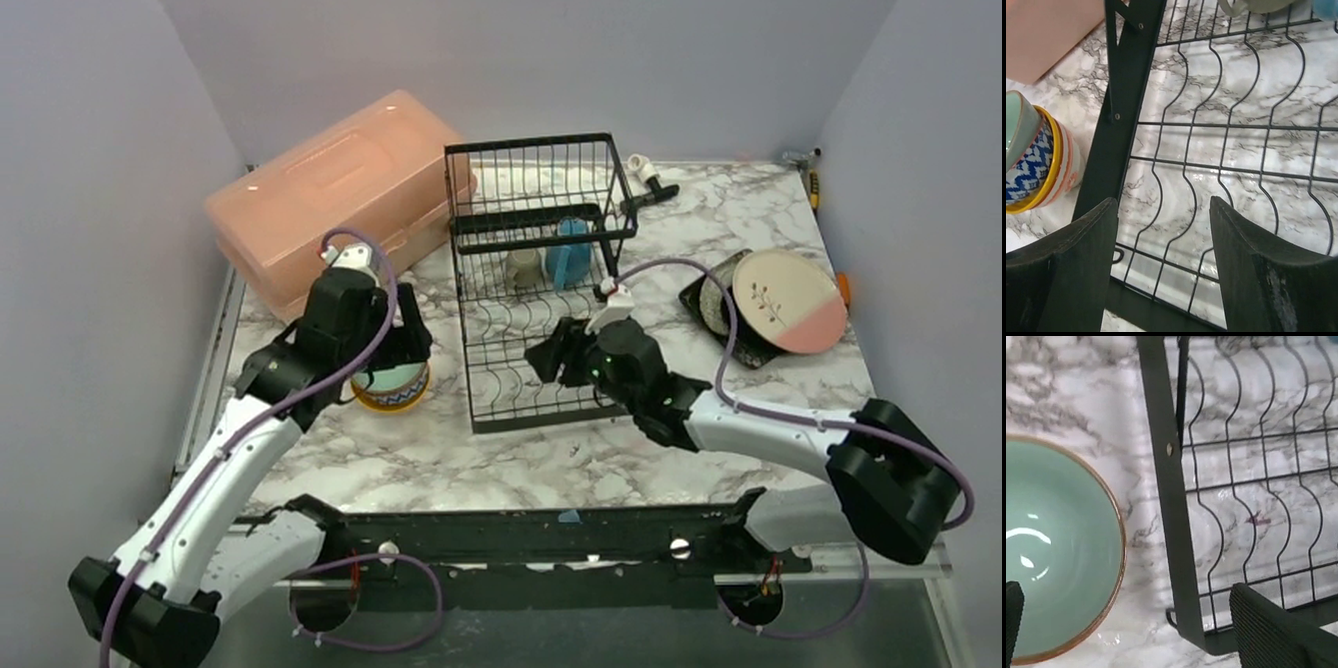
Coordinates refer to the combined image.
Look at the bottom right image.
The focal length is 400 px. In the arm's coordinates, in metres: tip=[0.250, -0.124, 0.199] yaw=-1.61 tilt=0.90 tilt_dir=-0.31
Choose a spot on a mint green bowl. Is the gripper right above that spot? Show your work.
Mint green bowl: pixel (1008, 546)
Where the gripper would land: (1088, 571)
Error right in the picture ~ -0.043 m
Error up in the picture ~ 0.014 m
Picture right, in the arm's axes = (cos(yaw), sin(yaw)) = (cos(-1.61), sin(-1.61)) = (-0.039, -0.999)
Picture up, in the arm's axes = (-sin(yaw), cos(yaw)) = (0.999, -0.039)
Move = error right * picture right + error up * picture up = -0.043 * (-0.039, -0.999) + 0.014 * (0.999, -0.039) = (0.016, 0.042) m
Goal = tip + move = (0.250, -0.124) + (0.016, 0.042) = (0.266, -0.082) m
Length of the move = sqrt(0.016**2 + 0.042**2) = 0.045 m
Lined up (within 0.02 m)? 0.045 >= 0.02, so no
